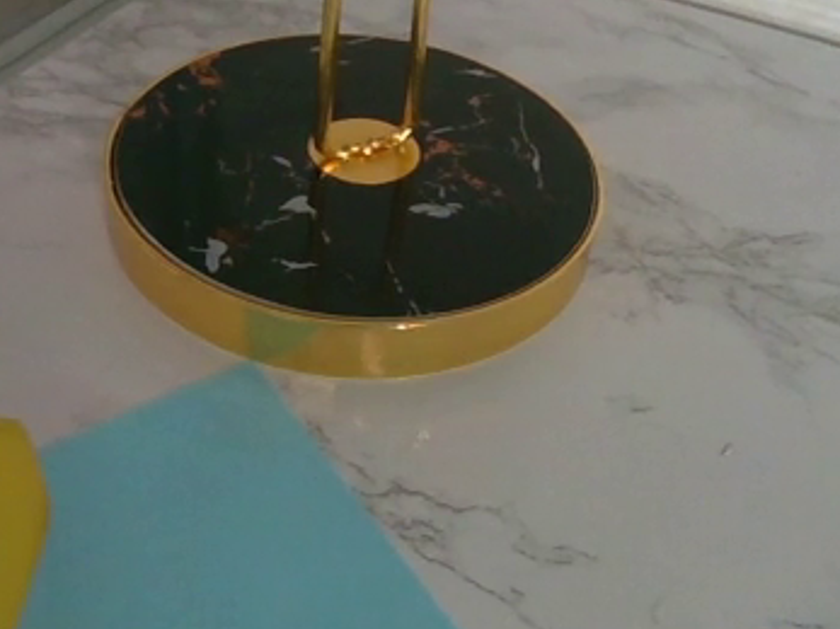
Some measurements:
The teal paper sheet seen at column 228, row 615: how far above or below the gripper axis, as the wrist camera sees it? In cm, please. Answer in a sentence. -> Seen from the wrist camera, the teal paper sheet sits off the gripper axis vertically, at 10.4 cm down.
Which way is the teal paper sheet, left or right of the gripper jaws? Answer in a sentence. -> With respect to the fingers, the teal paper sheet is located on the left.
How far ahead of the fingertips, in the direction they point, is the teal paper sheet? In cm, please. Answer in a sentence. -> The fingertips would draw even with the teal paper sheet after a forward move of 5.8 cm.
